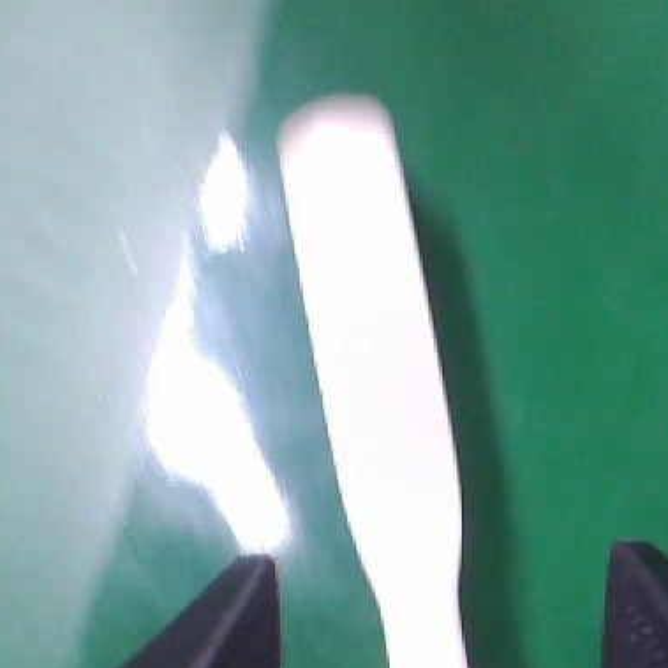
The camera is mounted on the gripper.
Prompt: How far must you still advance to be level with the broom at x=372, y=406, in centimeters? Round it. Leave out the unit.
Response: 15

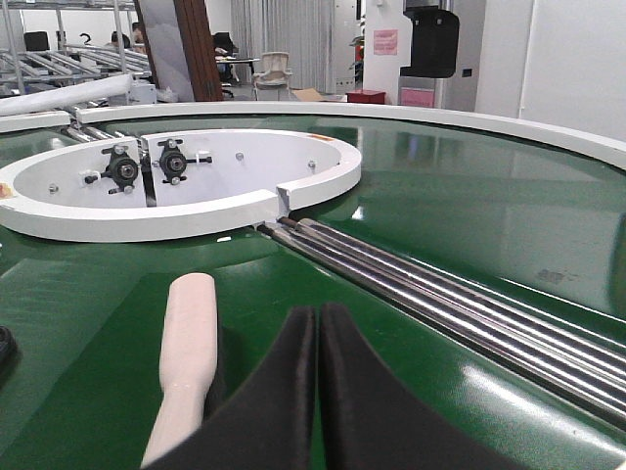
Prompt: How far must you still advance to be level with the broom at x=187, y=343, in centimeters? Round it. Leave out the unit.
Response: 17

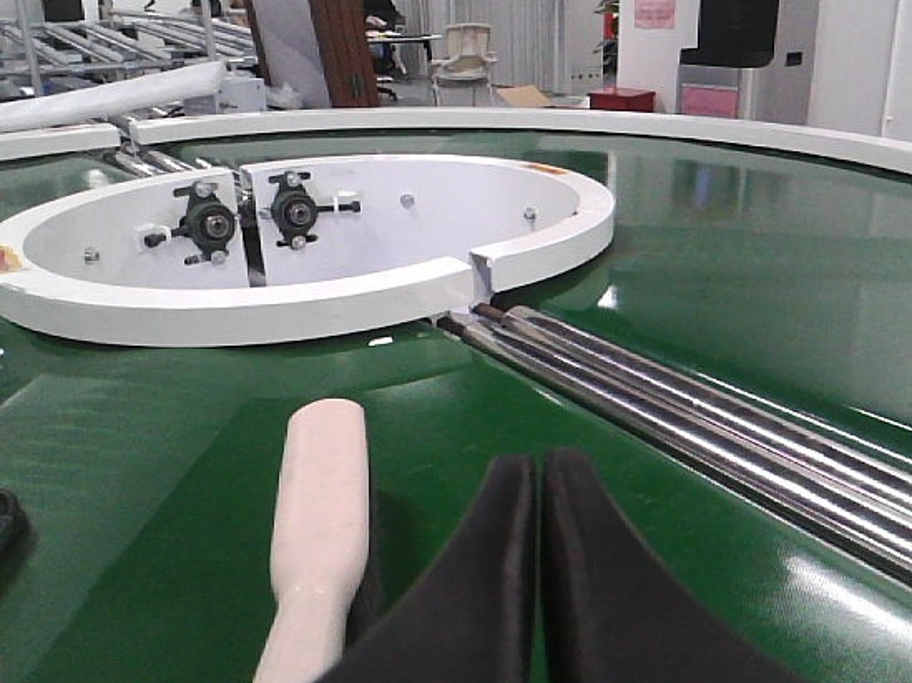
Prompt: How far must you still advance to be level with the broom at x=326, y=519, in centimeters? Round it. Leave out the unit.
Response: 17

